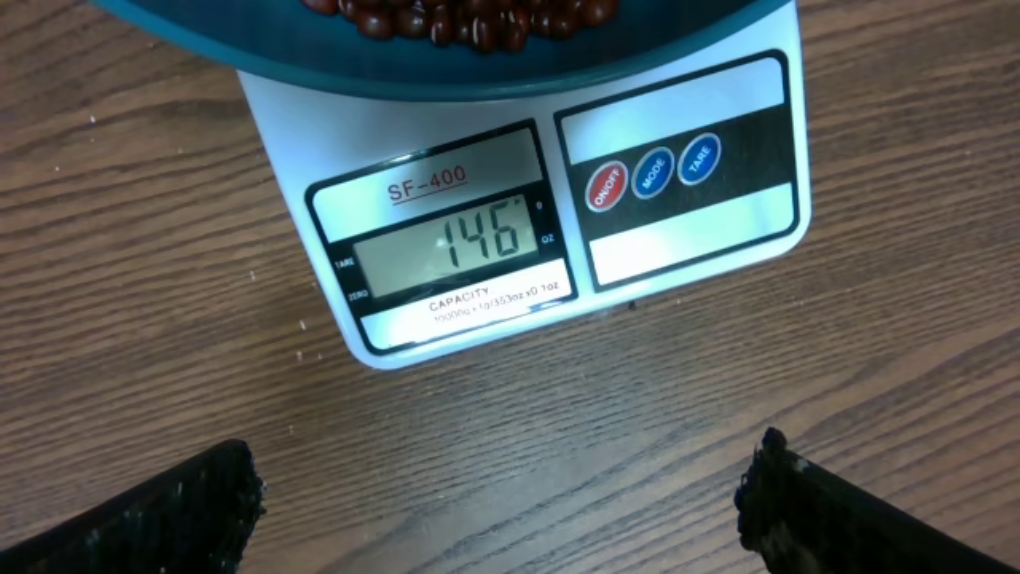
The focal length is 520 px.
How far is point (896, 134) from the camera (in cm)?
17.5
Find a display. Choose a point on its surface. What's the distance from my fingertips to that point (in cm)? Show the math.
Where the fingertips would meet: at (507, 471), depth ≈ 9.5 cm
Display: at (480, 236), depth ≈ 15.5 cm
Ahead = object depth − fingertip depth = 15.5 − 9.5 = 6.0 cm
Right of the fingertips ≈ -0.9 cm
Down from the fingertips ≈ -4.9 cm
Straight-line distance = √(ahead² + right² + down²) = √(6.0² + (-0.9)² + (-4.9)²) = 7.8 cm
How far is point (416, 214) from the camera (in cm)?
15.1
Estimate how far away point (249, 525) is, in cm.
9.5
